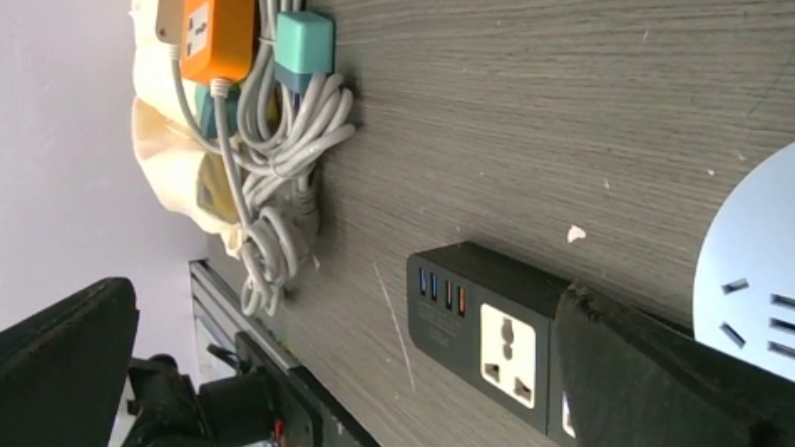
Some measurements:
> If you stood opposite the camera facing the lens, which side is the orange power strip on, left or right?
right
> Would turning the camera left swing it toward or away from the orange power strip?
toward
